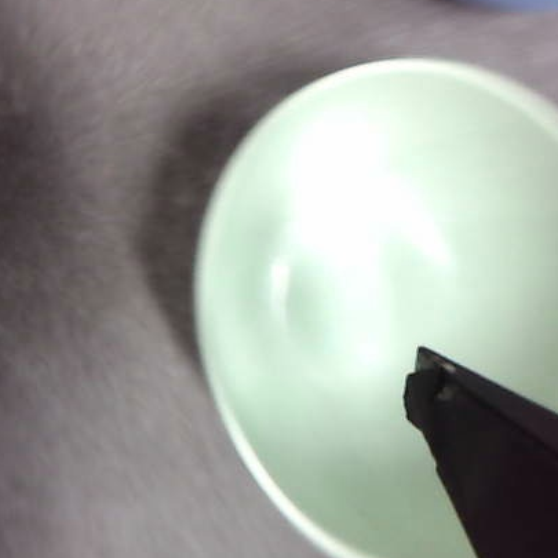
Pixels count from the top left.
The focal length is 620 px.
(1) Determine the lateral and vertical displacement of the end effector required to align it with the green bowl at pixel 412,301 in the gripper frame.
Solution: right by 72 millimeters / down by 21 millimeters
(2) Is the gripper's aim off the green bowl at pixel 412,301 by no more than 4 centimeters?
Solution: no
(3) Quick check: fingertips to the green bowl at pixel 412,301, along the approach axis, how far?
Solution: approx. 78 millimeters
